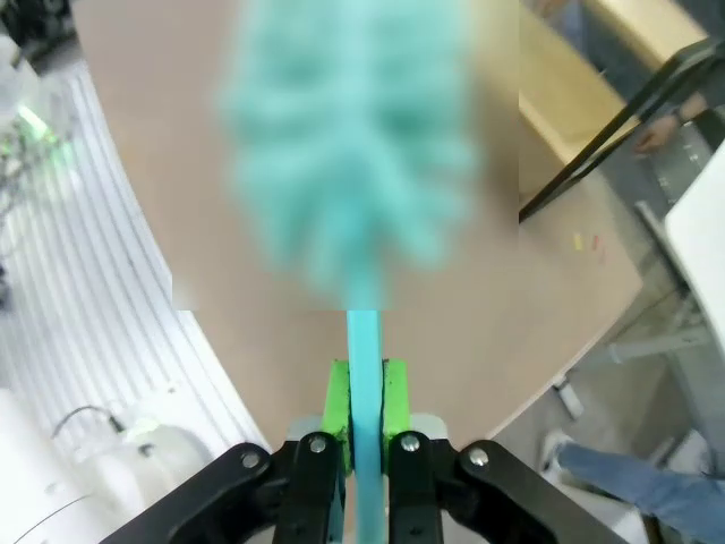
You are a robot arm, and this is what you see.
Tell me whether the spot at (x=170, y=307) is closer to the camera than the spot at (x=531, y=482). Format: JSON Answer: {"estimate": false}
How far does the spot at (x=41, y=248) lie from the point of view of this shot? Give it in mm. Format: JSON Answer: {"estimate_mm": 602}
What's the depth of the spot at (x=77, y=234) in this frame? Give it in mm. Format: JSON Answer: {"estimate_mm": 621}
